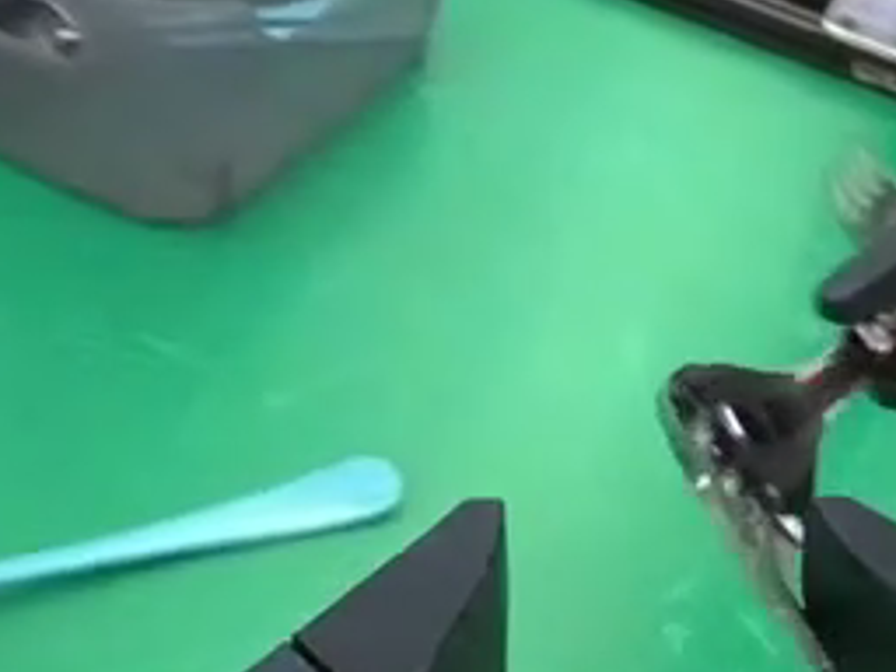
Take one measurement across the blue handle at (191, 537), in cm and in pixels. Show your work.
True size ≈ 9.1 cm
Edges: (25, 584), (396, 480)
Apparent size = √((396 - 25)² + (584 - 480)²) = 385 px
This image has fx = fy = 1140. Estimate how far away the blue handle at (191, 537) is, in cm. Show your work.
Distance = focal length · true size / apparent size = 1140 · 9.1 / 385 = 26.9 cm
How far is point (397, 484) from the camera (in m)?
0.299
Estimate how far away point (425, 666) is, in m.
0.070
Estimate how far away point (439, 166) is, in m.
0.413
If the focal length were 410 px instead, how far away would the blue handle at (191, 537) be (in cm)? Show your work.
Distance = focal length · true size / apparent size = 410 · 9.1 / 385 = 9.7 cm
